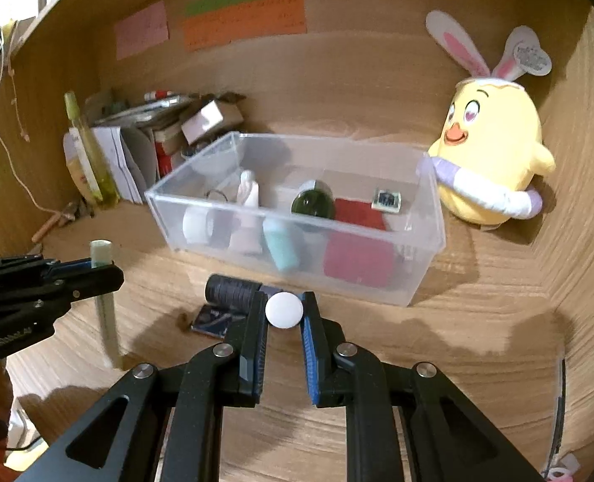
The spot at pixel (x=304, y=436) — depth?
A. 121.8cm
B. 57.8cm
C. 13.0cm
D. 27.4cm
C
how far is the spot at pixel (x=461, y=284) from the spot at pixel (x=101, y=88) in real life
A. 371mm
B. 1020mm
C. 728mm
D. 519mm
C
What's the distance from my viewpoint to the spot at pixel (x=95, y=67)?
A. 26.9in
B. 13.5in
B
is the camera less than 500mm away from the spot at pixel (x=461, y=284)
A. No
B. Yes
B
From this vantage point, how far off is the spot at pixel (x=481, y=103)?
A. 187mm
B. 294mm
A
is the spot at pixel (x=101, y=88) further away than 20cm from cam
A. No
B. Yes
B
